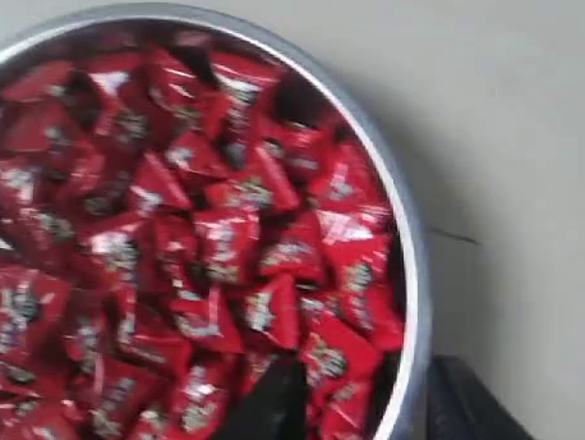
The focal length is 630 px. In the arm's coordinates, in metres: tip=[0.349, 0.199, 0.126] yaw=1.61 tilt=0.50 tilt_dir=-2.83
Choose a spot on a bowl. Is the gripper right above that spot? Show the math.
Bowl: pixel (161, 23)
Spot straight below the gripper: (406, 359)
Error right in the picture ≈ -0.104 m
Error up in the picture ≈ 0.134 m
Picture right, in the arm's axes = (cos(yaw), sin(yaw)) = (cos(1.61), sin(1.61)) = (-0.039, 0.999)
Picture up, in the arm's axes = (-sin(yaw), cos(yaw)) = (-0.999, -0.039)
Move = error right · picture right + error up · picture up = -0.104 · (-0.039, 0.999) + 0.134 · (-0.999, -0.039) = (-0.130, -0.109) m
New position = tip + move = (0.349, 0.199) + (-0.130, -0.109) = (0.219, 0.090) m
Distance to move = √((-0.130)² + (-0.109)²) = 0.170 m
Lined up (within 0.02 m)? 0.170 ≥ 0.02, so no
